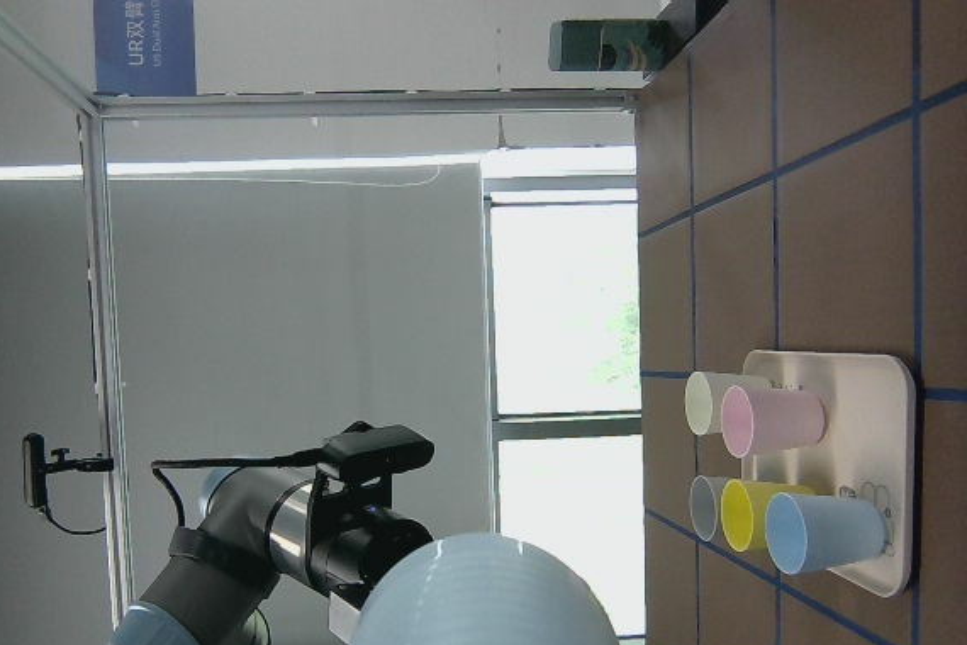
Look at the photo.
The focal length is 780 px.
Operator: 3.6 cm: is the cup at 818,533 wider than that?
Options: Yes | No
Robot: Yes
